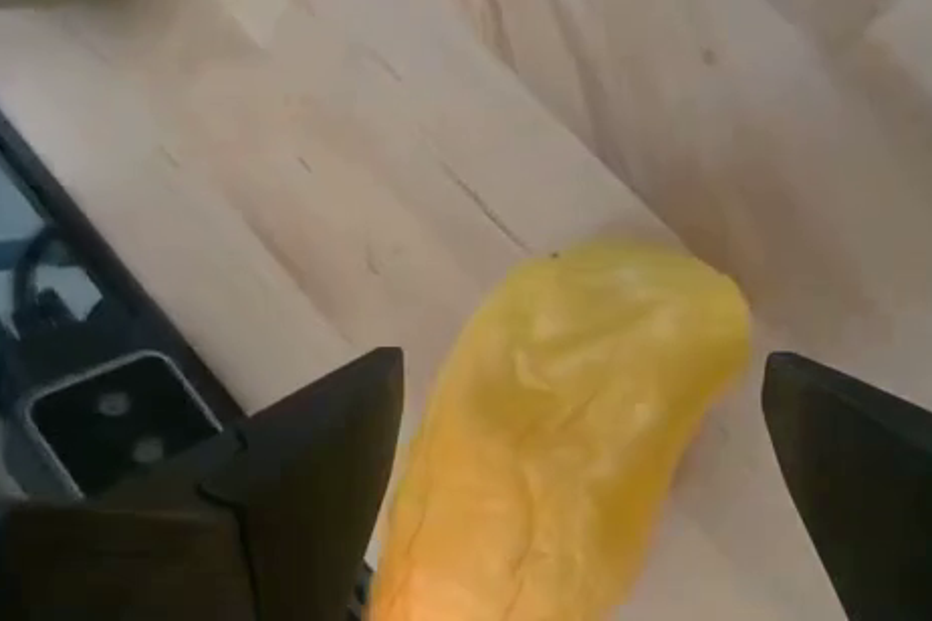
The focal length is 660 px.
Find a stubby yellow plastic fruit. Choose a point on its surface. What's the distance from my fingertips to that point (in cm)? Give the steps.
Where the fingertips would meet: at (597, 373), depth ≈ 10.9 cm
Stubby yellow plastic fruit: at (600, 355), depth ≈ 11.4 cm
Forward = object depth − fingertip depth = 11.4 − 10.9 = 0.5 cm
Right of the fingertips ≈ 0.1 cm
Down from the fingertips ≈ -0.2 cm
Distance = √(forward² + right² + down²) = √(0.5² + 0.1² + (-0.2)²) = 0.5 cm
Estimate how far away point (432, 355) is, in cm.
18.1
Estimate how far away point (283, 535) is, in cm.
6.7
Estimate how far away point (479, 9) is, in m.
0.151
